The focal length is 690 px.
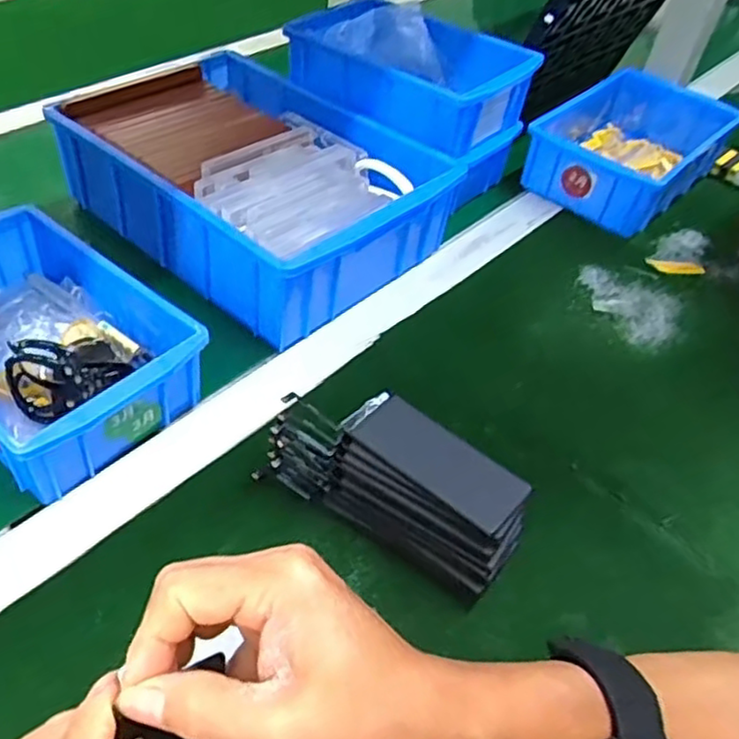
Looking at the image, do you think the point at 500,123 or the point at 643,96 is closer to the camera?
the point at 500,123

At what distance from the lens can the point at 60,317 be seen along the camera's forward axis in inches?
18.59

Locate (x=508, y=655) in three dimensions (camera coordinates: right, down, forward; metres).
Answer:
(0.070, 0.146, 0.352)

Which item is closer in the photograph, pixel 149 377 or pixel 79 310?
pixel 149 377

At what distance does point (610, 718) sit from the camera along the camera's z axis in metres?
0.26

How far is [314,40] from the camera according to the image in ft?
2.02

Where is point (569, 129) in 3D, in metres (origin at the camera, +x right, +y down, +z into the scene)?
(0.204, -0.247, 0.739)

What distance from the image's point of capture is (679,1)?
2.395ft

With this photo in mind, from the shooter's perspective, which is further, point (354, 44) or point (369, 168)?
point (354, 44)

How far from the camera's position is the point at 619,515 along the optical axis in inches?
17.01

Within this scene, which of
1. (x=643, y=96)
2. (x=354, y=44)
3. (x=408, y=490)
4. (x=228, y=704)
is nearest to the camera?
(x=228, y=704)

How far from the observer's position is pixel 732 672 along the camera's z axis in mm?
304

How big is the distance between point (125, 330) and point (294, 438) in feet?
0.54

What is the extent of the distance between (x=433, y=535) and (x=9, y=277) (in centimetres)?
35.8

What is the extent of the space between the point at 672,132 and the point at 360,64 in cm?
39.1

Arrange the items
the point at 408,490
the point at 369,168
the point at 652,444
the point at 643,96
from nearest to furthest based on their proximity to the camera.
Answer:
the point at 408,490 → the point at 652,444 → the point at 369,168 → the point at 643,96

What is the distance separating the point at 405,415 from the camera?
40.5 centimetres

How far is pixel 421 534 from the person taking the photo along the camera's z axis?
0.37 meters

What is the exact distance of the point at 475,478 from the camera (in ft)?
1.24

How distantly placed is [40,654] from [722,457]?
1.440ft

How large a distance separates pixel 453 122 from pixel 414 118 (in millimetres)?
35

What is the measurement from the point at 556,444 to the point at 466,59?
0.39 meters

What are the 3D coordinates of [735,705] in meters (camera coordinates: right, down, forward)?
(0.149, 0.138, 0.288)
